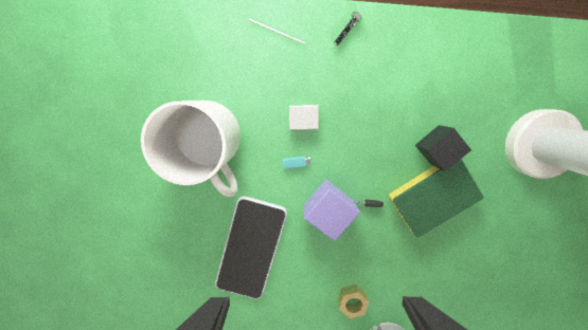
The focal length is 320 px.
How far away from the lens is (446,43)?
0.399m

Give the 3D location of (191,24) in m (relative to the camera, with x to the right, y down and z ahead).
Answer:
(-0.128, -0.177, 0.397)

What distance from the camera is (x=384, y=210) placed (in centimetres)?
44.6

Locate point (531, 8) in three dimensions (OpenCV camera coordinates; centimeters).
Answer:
(89.1, -58.6, 118.8)

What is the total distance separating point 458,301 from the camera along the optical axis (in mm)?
475

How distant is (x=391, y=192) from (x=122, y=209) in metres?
0.381

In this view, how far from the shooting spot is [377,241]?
17.94 inches

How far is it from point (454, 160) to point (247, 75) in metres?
0.280

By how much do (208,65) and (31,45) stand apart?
0.744 feet

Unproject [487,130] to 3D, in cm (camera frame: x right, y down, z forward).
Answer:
(25.9, -4.6, 42.1)

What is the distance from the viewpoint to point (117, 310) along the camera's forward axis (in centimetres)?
48.2

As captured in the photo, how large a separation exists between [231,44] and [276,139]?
0.134m

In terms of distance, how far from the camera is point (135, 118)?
421 mm

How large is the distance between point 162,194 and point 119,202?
64 mm

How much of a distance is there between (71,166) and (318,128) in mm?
343

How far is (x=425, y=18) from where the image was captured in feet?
1.291

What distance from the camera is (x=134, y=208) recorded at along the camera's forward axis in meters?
0.448

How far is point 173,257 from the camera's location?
463mm
